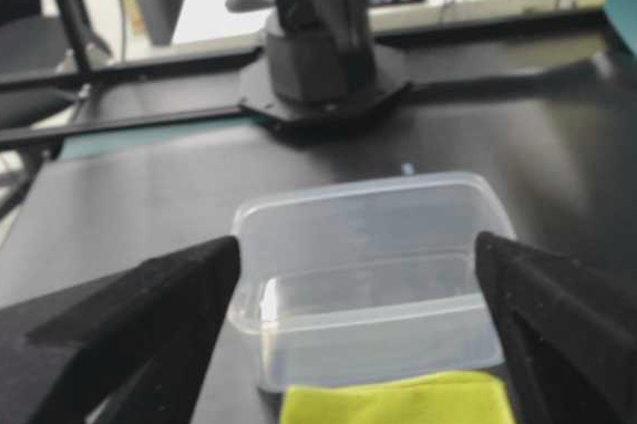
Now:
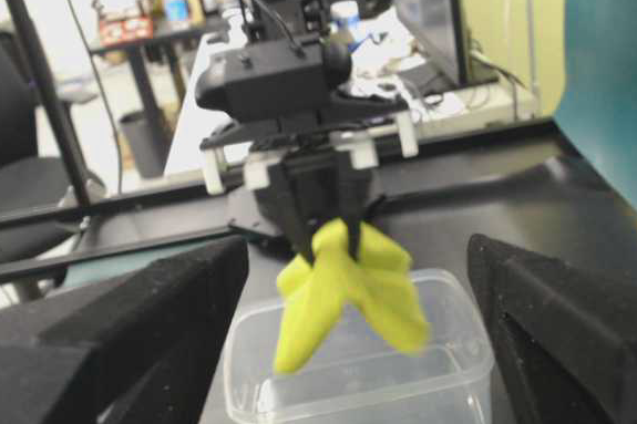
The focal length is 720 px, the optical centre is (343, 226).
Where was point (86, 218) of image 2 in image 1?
[87, 86]
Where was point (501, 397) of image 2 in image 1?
hidden
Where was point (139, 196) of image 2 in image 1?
[144, 66]
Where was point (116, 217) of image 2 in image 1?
[119, 87]
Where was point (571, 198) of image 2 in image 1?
[616, 101]
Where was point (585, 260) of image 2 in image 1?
[626, 171]
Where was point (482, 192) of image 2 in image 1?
[518, 86]
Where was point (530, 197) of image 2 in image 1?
[570, 96]
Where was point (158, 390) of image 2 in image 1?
on the gripper
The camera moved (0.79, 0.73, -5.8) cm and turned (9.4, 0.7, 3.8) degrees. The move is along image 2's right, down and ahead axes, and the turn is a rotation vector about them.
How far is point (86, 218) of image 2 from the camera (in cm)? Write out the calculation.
Same point in image 1: (87, 86)
Lens distortion: small
Without the rotation = (87, 86) rotated by (-9.4, -0.7, -3.8) degrees = (77, 223)
Parallax in x = 77 - 86 = -9 px, too small to triangulate
Estimated depth ≈ 94.2 cm
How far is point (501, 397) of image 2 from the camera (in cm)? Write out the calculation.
Same point in image 1: hidden, so can't triangulate
Estimated depth ≈ 54.5 cm
